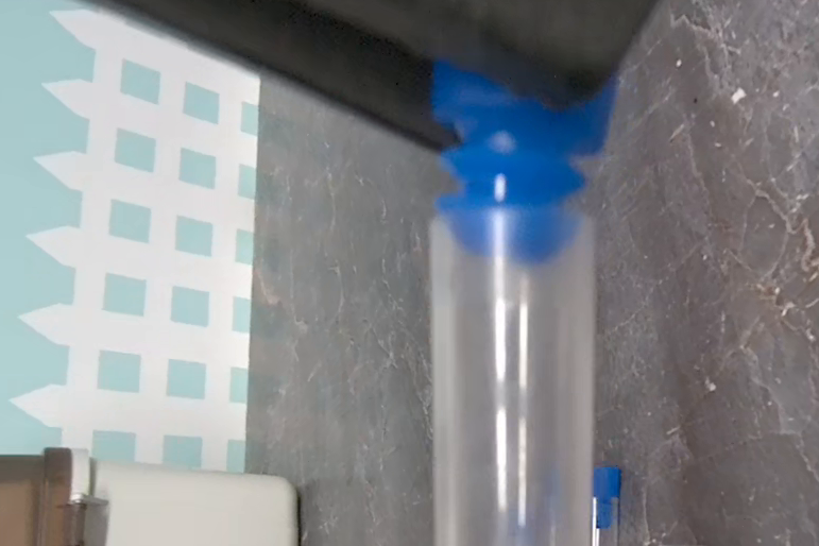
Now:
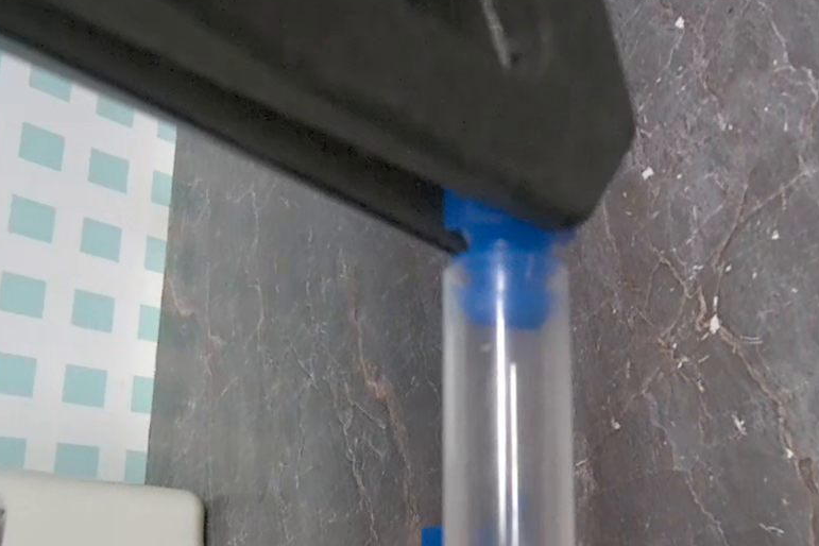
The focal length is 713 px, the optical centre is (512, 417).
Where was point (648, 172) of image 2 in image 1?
[739, 94]
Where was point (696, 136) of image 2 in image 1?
[794, 44]
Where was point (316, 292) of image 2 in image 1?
[391, 268]
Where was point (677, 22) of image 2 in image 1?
out of view
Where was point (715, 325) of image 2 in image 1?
out of view
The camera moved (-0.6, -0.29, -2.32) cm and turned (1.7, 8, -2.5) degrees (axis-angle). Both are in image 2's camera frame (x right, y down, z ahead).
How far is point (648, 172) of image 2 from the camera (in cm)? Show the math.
Match in image 1: (739, 94)
Lens distortion: small, but non-square pixels can throw off triangulation
Depth ≈ 26.1 cm
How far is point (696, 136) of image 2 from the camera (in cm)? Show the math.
Match in image 1: (794, 44)
Lens distortion: small, but non-square pixels can throw off triangulation
Depth ≈ 24.9 cm
